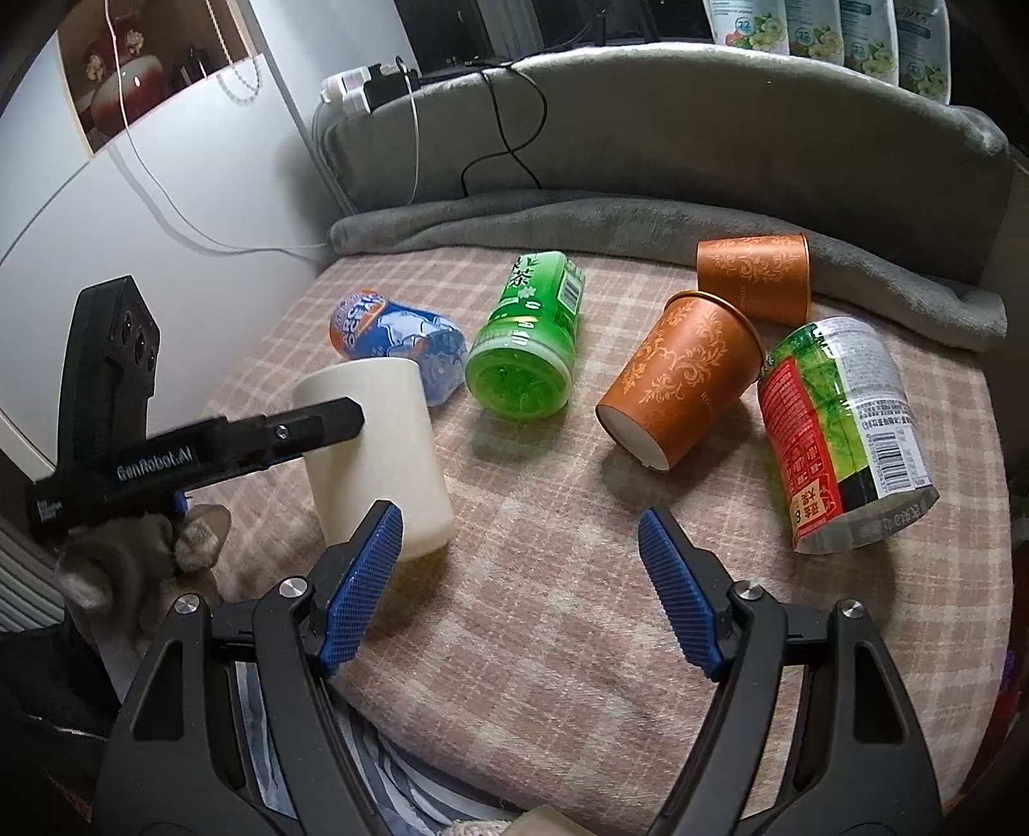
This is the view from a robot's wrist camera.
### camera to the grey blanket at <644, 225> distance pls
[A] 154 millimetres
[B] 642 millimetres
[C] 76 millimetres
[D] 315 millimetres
[D]

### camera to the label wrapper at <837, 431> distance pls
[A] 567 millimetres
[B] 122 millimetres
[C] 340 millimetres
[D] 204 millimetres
[B]

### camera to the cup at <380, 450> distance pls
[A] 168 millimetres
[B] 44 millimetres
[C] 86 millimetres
[A]

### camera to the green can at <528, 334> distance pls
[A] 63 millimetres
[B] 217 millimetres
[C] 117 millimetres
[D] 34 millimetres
[B]

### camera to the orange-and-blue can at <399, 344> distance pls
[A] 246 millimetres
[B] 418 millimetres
[A]

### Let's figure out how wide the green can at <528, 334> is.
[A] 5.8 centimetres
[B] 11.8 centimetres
[A]

